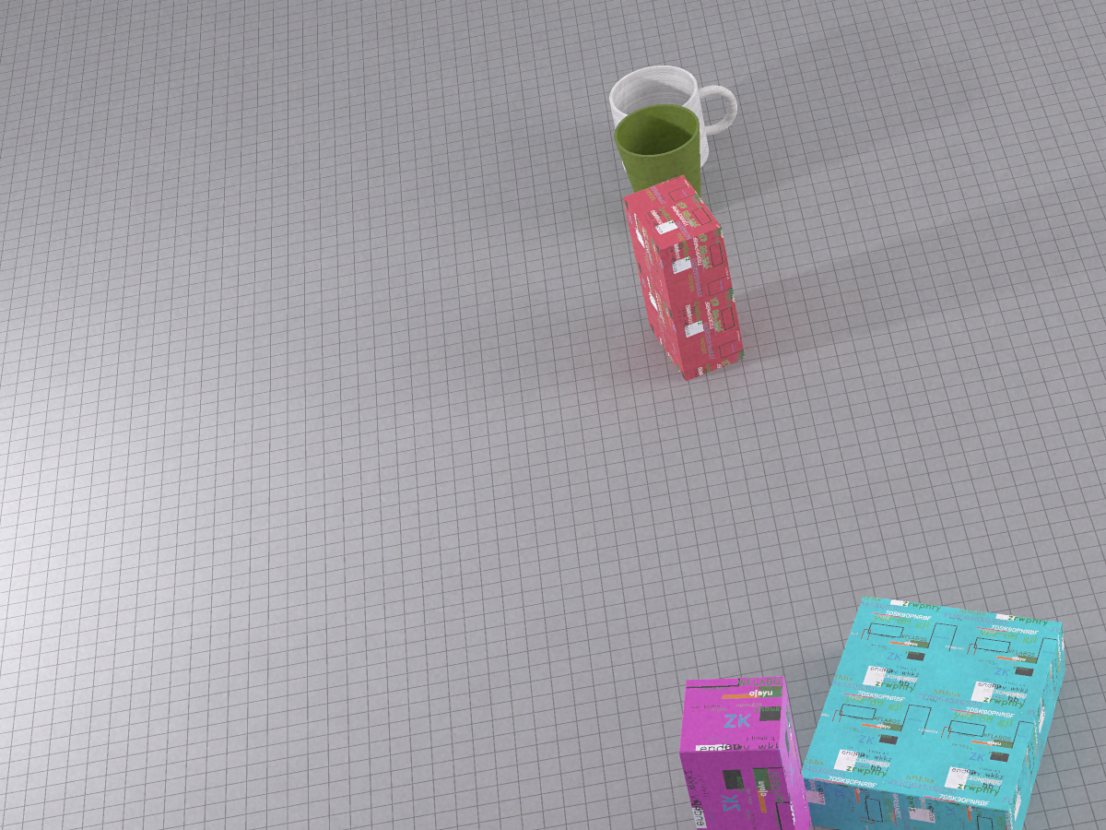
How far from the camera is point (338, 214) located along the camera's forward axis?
2688 millimetres

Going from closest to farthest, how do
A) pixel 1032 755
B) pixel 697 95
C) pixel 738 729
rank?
pixel 738 729
pixel 1032 755
pixel 697 95

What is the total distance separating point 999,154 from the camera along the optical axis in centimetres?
255.7

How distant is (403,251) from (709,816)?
36.79 inches

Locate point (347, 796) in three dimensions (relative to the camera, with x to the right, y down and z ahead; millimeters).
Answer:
(-169, 313, 2099)

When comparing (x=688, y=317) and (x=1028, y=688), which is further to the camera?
(x=688, y=317)

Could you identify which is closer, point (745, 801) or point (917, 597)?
point (745, 801)

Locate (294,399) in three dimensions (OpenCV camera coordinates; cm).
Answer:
(-25.1, -1.5, 248.0)

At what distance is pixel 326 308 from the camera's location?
101.39 inches

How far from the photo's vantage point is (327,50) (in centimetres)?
292.2

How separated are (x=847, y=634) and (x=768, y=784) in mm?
333

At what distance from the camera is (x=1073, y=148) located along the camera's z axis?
254.2cm

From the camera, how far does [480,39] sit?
288.1 cm

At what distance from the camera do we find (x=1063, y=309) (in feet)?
7.783

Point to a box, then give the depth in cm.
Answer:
(935, 719), 197.0 cm

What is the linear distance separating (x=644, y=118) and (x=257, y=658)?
0.699m

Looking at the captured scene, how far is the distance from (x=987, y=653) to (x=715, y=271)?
1.605 feet

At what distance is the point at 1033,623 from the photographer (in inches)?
79.61
